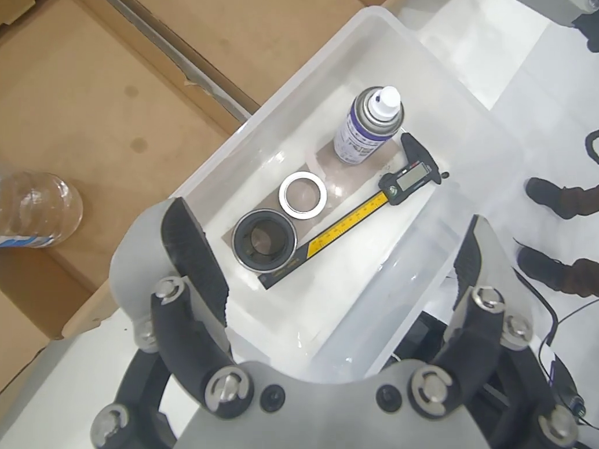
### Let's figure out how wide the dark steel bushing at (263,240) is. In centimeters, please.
About 5.0 cm.

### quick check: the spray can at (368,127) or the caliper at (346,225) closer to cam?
Pretty sure it's the spray can.

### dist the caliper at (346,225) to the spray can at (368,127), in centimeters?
My estimate is 11.5 cm.

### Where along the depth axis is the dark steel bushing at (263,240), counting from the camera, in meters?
Roughly 0.243 m from the viewpoint.

